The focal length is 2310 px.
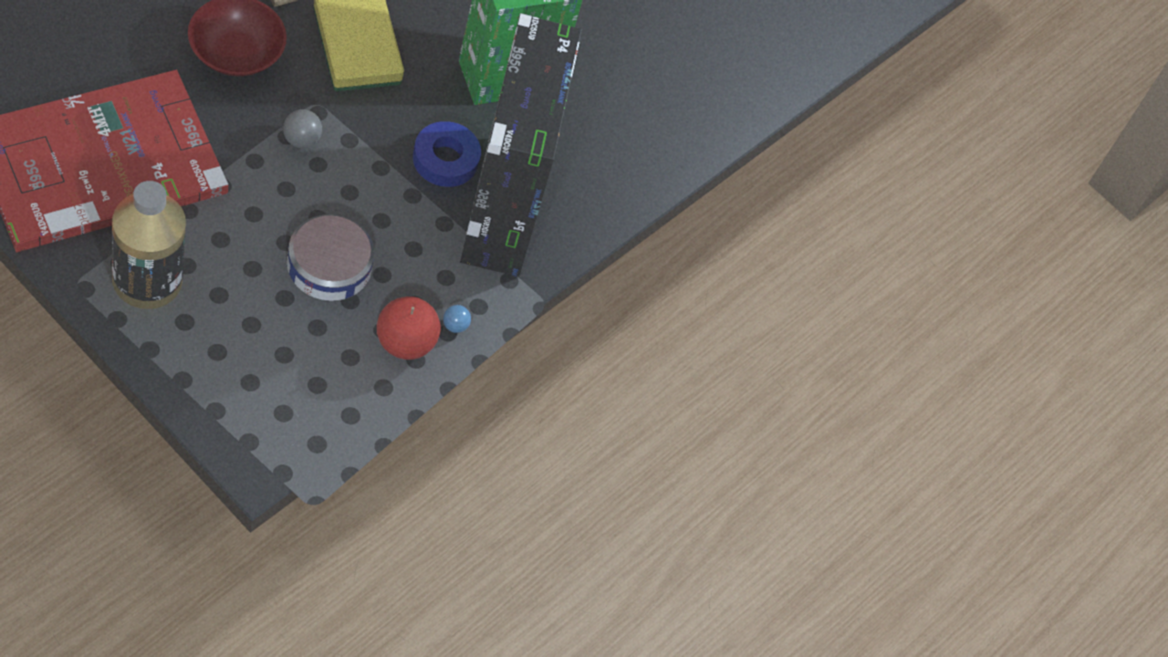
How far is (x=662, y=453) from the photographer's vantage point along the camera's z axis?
3140 mm

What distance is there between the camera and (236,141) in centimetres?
238.4

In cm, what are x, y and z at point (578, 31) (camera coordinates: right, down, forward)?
(-0.6, -29.0, 226.1)

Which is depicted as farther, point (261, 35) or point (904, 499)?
point (904, 499)

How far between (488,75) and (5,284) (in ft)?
3.196

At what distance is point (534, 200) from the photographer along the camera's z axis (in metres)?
2.241

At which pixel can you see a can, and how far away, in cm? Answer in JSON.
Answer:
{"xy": [330, 257], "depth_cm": 229.3}

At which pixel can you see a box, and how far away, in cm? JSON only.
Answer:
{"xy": [521, 144], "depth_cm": 218.1}

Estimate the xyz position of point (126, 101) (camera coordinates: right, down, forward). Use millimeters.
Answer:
(-468, -232, 2366)

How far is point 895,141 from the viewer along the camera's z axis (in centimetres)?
348.0

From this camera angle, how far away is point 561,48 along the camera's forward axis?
2247 millimetres

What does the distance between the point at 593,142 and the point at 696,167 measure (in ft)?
0.372

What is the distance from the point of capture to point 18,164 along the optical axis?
7.565 feet

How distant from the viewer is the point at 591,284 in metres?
3.256

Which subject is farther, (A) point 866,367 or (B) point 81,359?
(A) point 866,367

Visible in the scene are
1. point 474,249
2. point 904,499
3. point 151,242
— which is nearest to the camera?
point 151,242

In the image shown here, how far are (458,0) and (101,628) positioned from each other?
932 millimetres

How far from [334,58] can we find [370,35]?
5.1 cm

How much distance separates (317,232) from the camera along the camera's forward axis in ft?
7.561
